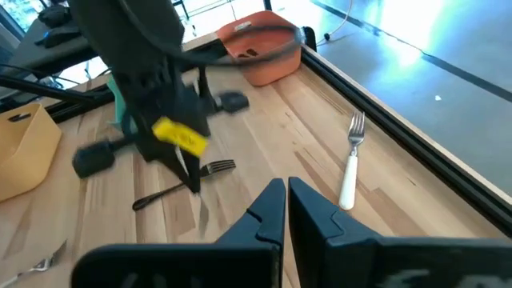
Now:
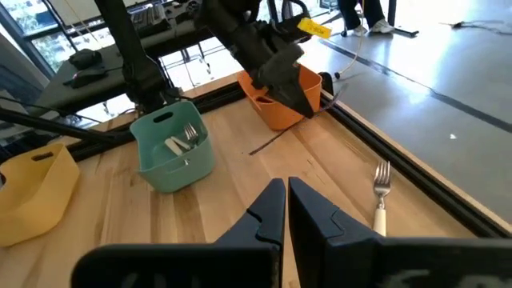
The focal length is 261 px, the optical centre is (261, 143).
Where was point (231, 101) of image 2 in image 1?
[212, 58]
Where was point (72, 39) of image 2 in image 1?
[44, 0]
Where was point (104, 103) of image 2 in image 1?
[85, 63]
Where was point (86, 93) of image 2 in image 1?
[60, 53]
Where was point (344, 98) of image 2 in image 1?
[333, 60]
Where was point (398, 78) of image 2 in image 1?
[389, 39]
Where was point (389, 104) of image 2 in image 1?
[377, 66]
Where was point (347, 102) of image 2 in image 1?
[336, 64]
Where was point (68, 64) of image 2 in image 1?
[39, 22]
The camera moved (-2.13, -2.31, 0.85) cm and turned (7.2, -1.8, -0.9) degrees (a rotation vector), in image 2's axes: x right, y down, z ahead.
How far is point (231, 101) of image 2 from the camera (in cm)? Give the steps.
Match in image 1: (212, 58)
Lens distortion: small
Corrected for the turn = (212, 58) rotated by (-7.2, 1.8, 0.9) degrees = (223, 93)
Parallax in x = 223 - 231 = -8 px, too small to triangulate
Estimated depth: about 71.0 cm
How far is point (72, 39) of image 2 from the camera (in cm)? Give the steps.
Match in image 1: (44, 0)
Lens distortion: small
Corrected for the turn = (44, 0) rotated by (-7.2, 1.8, 0.9) degrees = (71, 40)
Parallax in x = 71 - 72 = -1 px, too small to triangulate
Estimated depth: about 272.6 cm
